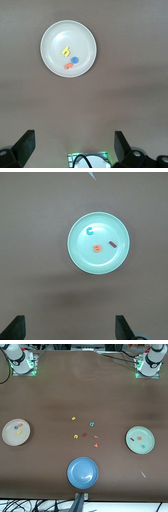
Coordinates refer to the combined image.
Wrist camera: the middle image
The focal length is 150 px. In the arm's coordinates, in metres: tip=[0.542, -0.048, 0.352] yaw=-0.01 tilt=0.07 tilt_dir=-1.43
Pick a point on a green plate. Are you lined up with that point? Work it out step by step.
Green plate: pixel (102, 261)
Spot straight below the gripper: (76, 264)
Error right in the image ≈ 0.088 m
Error up in the image ≈ 0.004 m
Image right, in the arm's axes = (cos(yaw), sin(yaw)) = (cos(-0.01), sin(-0.01)) = (1.000, -0.010)
Image up, in the arm's axes = (-sin(yaw), cos(yaw)) = (0.010, 1.000)
Move = error right × image right + error up × image up = 0.088 × (1.000, -0.010) + 0.004 × (0.010, 1.000) = (0.088, 0.003) m
Target = tip + move = (0.542, -0.048) + (0.088, 0.003) = (0.630, -0.045) m
Length of the move = √(0.088² + 0.003²) = 0.088 m
Lined up (within 0.02 m)? 0.088 ≥ 0.02, so no
